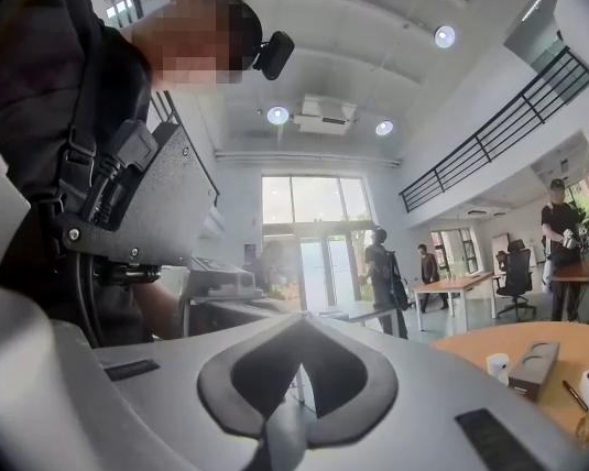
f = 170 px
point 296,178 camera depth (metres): 6.50
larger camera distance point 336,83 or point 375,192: point 375,192
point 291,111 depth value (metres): 5.05
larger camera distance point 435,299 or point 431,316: point 435,299
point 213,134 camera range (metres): 4.85
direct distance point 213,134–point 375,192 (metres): 6.64
